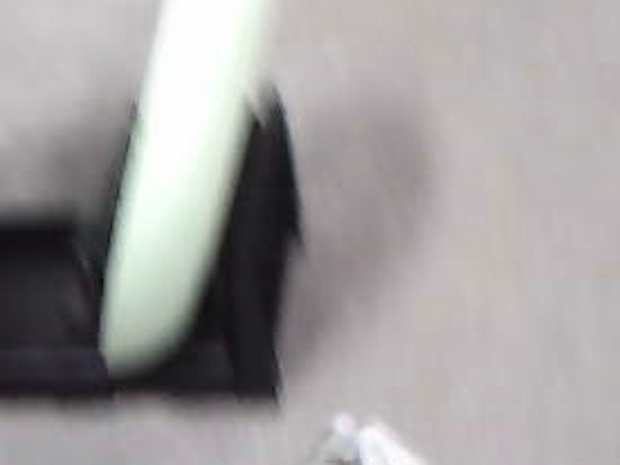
**I need to know if the surface at (x=603, y=16) is closer than 50 centimeters to the camera. Reply YES or NO.**
NO.

**Depth-wise, which is further back, the surface at (x=564, y=261) or the surface at (x=230, y=207)? Reply in plain English.**
The surface at (x=564, y=261) is further.

**the depth at the surface at (x=504, y=360)? Roughly is fine. Reply in plain English.**
It's 42 centimeters away.

**does the surface at (x=160, y=236) sit further than 20 centimeters away from the lens
Reply YES or NO.**
YES.

